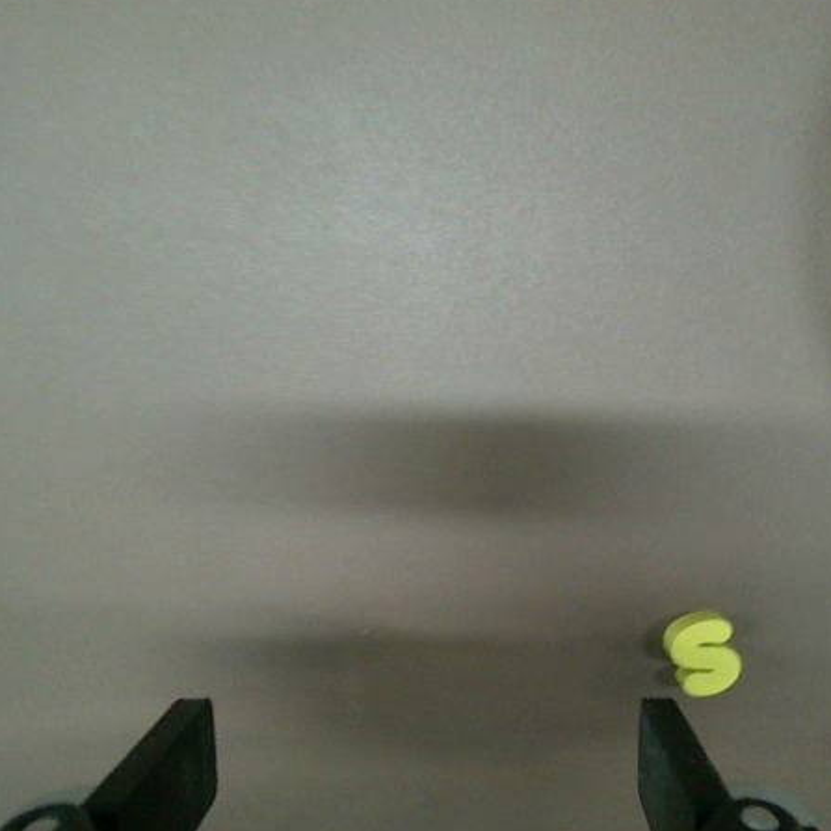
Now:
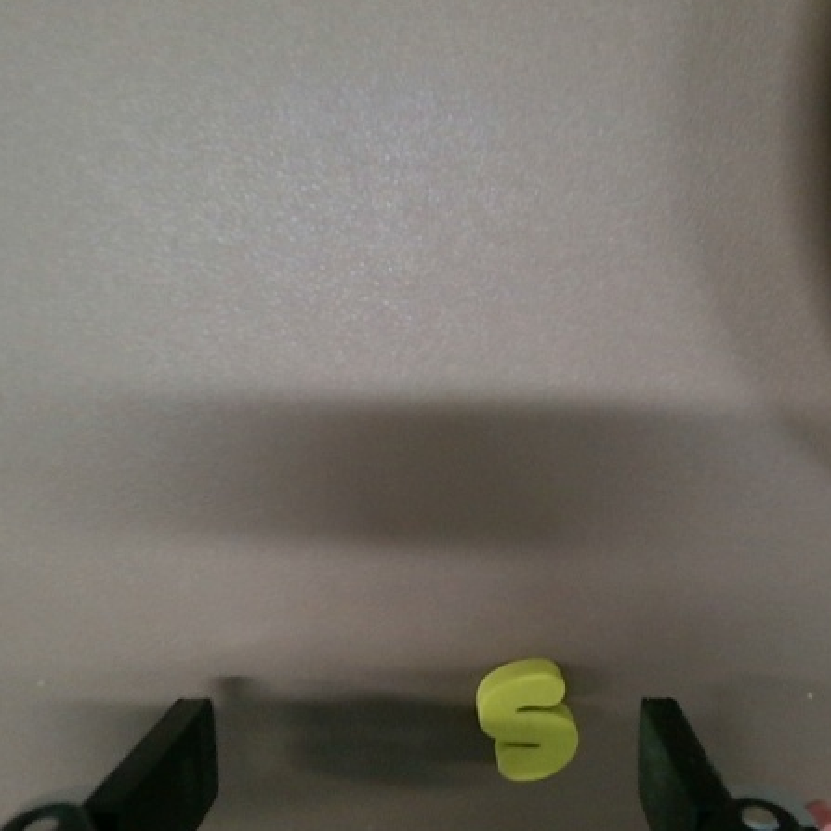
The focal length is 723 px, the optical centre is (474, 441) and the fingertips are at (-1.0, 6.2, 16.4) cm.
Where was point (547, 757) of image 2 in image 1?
[718, 679]
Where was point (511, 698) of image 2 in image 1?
[695, 636]
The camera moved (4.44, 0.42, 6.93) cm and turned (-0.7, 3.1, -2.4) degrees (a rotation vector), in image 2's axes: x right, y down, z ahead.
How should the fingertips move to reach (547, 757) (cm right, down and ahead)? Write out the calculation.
In image 1: (718, 679)
Lens distortion: small
Without the rotation = (718, 679) rotated by (0.7, -3.1, 2.4) degrees = (665, 674)
Disparity in x = 665 − 547 = 118 px
Pixels from centre = 665 − 474 = 191 px
Depth = (focal length × move right − pixels from centre × move ahead) ÷ disparity = (723 × 4.44 − 191 × 6.93) ÷ 118 = (3210.12 − 1323.63) ÷ 118 = 1886.49 ÷ 118 = 16.0 cm
Right of the camera = (x − centre x) × depth ÷ focal length = (547 − 474) × 16.0 ÷ 723 = 1.6 cm
Down from the camera = (y − centre y) × depth ÷ focal length = (757 − 441) × 16.0 ÷ 723 = 7.0 cm
Offset = (right, down, depth) − fingertips = (1.6, 7.0, 16.0) − (-1.0, 6.2, 16.4) = (2.6, 0.8, -0.4) cm
If I closed now, would that point be between the fingertips? maybe
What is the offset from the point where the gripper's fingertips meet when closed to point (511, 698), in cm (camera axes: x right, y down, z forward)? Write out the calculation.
In image 1: (695, 636)
Lens distortion: small
Without the rotation = (695, 636) rotated by (0.7, -3.1, 2.4) degrees = (644, 632)
Disparity in x = 644 − 511 = 133 px
Pixels from centre = 644 − 474 = 170 px
Depth = (focal length × move right − pixels from centre × move ahead) ÷ disparity = (723 × 4.44 − 170 × 6.93) ÷ 133 = (3210.12 − 1178.1) ÷ 133 = 2032.02 ÷ 133 = 15.3 cm
Right of the camera = (x − centre x) × depth ÷ focal length = (511 − 474) × 15.3 ÷ 723 = 0.8 cm
Down from the camera = (y − centre y) × depth ÷ focal length = (698 − 441) × 15.3 ÷ 723 = 5.4 cm
Offset = (right, down, depth) − fingertips = (0.8, 5.4, 15.3) − (-1.0, 6.2, 16.4) = (1.8, -0.8, -1.1) cm
If I closed now, would that point be between the fingertips? yes
